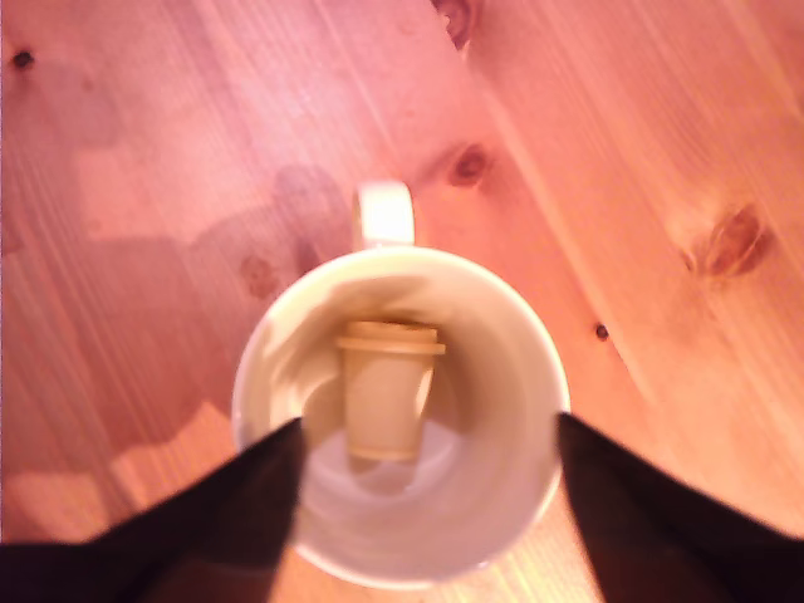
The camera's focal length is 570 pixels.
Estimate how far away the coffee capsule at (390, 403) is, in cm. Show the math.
Actual size ≈ 4.5 cm
Opposite edges: (390, 323), (390, 461)
Size in the image = 461 - 323 = 138 px
Distance from the camera = focal length × actual size / size in the image = 570 × 4.5 / 138 = 18.6 cm
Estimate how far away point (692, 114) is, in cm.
25.6
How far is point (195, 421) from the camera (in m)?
0.204
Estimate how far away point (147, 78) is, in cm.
22.3
